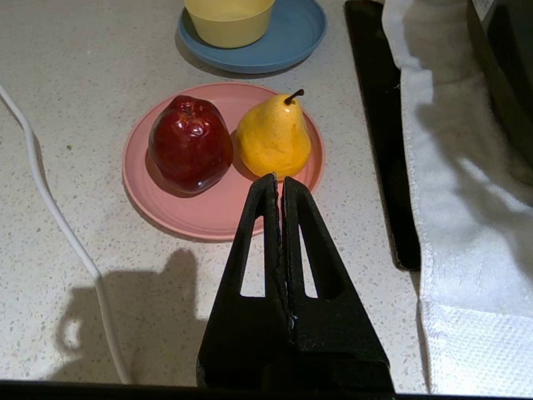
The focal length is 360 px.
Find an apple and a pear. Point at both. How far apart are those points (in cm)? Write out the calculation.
Apple: at (190, 148), depth ≈ 30.4 cm
Pear: at (272, 134), depth ≈ 31.9 cm
Gap across the image ≈ 7.1 cm
Depth gap = 31.9 − 30.4 = 1.5 cm
Total distance = √(gap across the image² + depth gap²) = √(7.1² + 1.5²) = 7.3 cm
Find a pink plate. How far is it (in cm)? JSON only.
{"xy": [202, 215], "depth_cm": 35.1}
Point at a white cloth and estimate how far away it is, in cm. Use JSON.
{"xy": [506, 236], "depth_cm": 33.0}
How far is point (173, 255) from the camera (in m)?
0.336
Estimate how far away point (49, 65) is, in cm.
48.6
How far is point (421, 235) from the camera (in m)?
0.331
